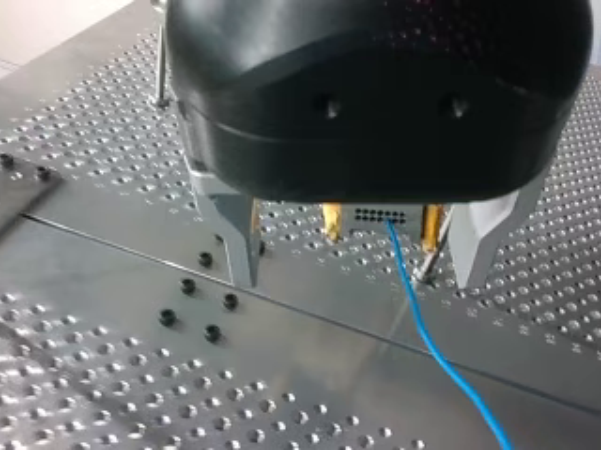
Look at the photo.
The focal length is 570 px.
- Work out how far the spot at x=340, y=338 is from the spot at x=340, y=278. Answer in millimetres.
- about 58 millimeters
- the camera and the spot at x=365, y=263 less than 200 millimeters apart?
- no
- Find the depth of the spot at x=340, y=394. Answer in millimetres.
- about 346 millimeters
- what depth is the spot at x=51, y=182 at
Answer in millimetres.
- about 435 millimeters
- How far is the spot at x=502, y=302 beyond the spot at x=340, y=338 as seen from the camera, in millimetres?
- about 61 millimeters
